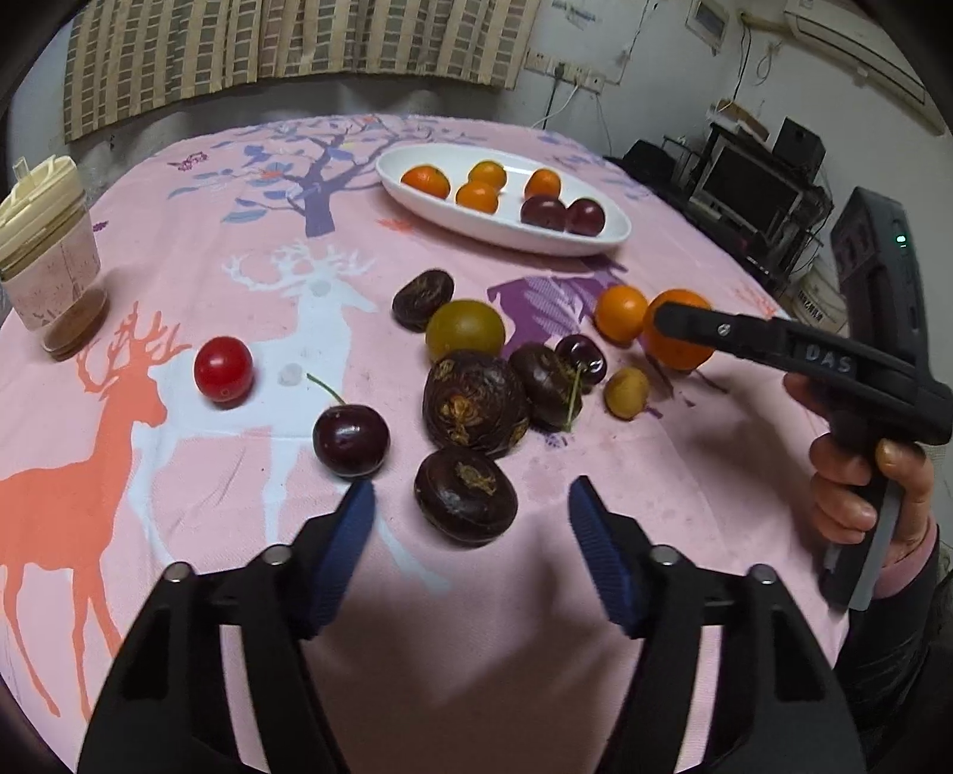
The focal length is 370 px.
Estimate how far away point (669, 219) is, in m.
0.456
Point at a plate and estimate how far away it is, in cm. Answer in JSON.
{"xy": [501, 229], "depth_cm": 23.7}
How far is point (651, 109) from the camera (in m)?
1.047
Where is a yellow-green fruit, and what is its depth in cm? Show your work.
Pixel: (464, 323)
Edge pixels: (426, 332), (503, 325)
Size in pixels = √((503 - 426)² + (332 - 325)²) = 77 px
Actual size ≈ 3.7 cm
Depth = focal length × actual size / size in pixels = 370 × 3.7 / 77 = 17.8 cm
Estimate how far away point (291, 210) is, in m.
0.262
